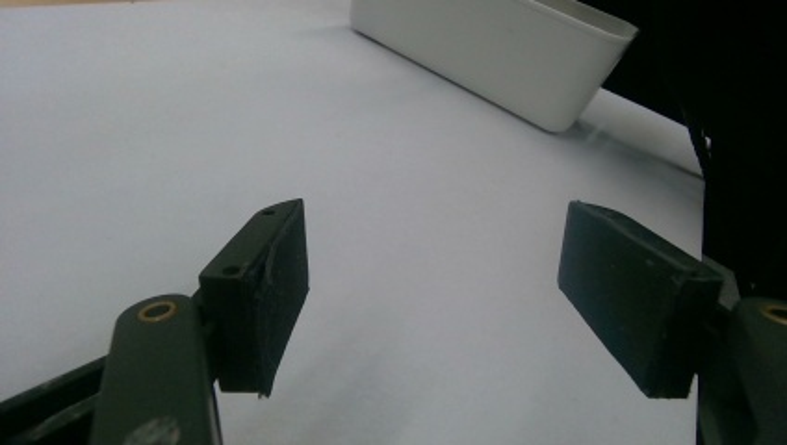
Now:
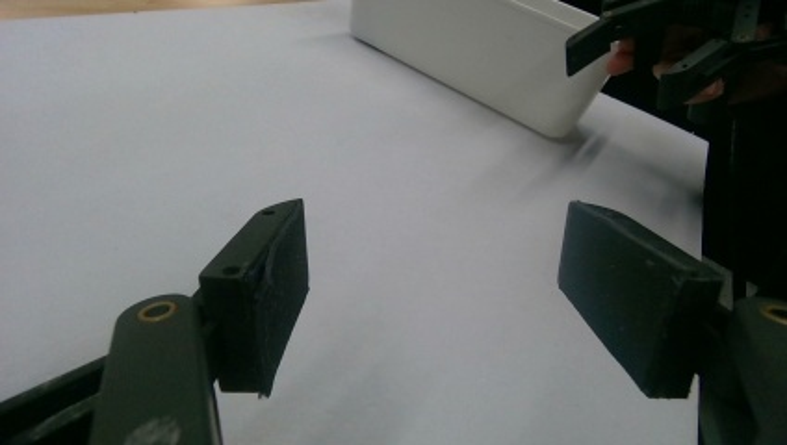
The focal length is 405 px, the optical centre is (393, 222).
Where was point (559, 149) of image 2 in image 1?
[561, 144]
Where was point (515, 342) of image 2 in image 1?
[514, 337]
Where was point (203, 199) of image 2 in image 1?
[200, 191]
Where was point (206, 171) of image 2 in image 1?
[204, 163]
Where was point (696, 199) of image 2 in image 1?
[698, 196]
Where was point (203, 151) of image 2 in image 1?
[200, 143]
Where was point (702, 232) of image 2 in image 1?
[703, 230]
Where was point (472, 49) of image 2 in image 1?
[474, 42]
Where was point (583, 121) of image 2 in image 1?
[585, 116]
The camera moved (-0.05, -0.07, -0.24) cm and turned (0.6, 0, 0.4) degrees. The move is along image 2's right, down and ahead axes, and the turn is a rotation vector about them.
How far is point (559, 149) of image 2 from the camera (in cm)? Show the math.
In image 1: (561, 144)
Lens distortion: small
Without the rotation = (561, 144) rotated by (-0.6, 0, -0.4) degrees = (560, 147)
Disparity in y = 147 − 149 = -2 px, too small to triangulate
Depth by eye ≈ 36.7 cm
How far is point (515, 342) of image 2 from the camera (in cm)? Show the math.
In image 1: (514, 337)
Lens distortion: small
Without the rotation = (514, 337) rotated by (-0.6, 0, -0.4) degrees = (515, 341)
Disparity in y = 341 − 342 = -1 px, too small to triangulate
Depth by eye ≈ 19.5 cm
